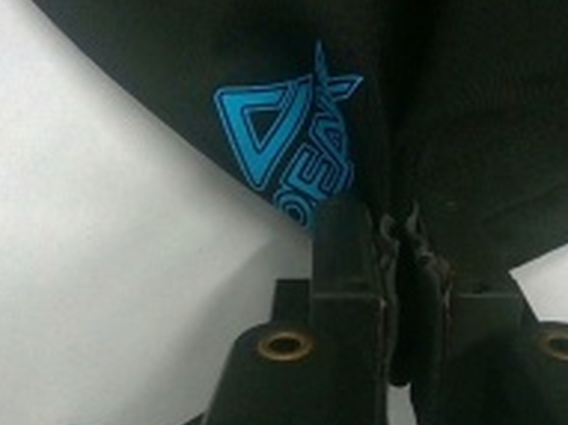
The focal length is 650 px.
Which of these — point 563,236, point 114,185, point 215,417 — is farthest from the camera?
point 114,185

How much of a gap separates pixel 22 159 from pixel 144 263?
0.034m

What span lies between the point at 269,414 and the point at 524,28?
0.338 ft

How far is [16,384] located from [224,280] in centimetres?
4.2

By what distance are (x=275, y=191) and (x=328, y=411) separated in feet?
0.168

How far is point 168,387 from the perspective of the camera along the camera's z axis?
0.117m

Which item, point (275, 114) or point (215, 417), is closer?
point (215, 417)

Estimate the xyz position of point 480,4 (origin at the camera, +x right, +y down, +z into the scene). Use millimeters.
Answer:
(41, -44, 133)

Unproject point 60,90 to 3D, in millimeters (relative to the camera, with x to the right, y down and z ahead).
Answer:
(-47, -26, 139)

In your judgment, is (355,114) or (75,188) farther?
(75,188)

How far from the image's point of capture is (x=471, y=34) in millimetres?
129

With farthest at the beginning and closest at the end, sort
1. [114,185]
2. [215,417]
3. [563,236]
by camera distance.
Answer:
1. [114,185]
2. [563,236]
3. [215,417]

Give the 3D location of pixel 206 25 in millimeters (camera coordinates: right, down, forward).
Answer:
(-15, -36, 127)

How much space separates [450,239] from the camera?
88mm

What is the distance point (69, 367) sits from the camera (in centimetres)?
12.0

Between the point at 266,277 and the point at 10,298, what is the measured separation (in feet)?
0.159

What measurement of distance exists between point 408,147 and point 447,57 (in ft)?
0.080

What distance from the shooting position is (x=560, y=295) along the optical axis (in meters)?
0.113

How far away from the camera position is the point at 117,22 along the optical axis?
0.432 feet

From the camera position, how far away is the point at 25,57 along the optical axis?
14.2 cm

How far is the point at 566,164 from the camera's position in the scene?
0.371 feet

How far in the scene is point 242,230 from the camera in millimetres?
121

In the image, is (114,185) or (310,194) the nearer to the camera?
(310,194)
